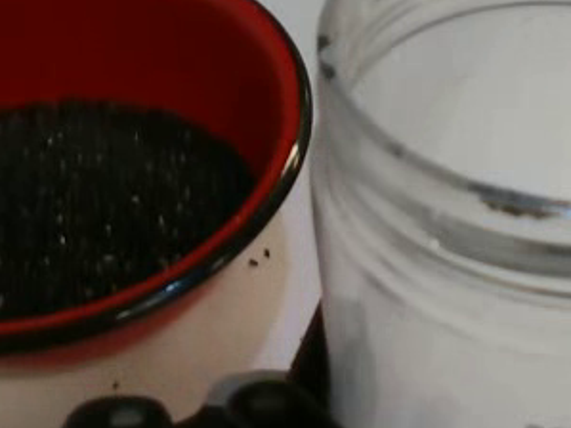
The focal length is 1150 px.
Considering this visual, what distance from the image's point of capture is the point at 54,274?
332mm

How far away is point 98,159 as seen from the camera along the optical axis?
364mm

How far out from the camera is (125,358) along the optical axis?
1.105ft

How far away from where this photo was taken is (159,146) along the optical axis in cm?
36.5

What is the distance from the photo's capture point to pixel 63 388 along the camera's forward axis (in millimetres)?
333

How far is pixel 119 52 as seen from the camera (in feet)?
1.242

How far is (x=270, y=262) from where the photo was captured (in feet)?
1.170

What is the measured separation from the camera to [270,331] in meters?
0.340
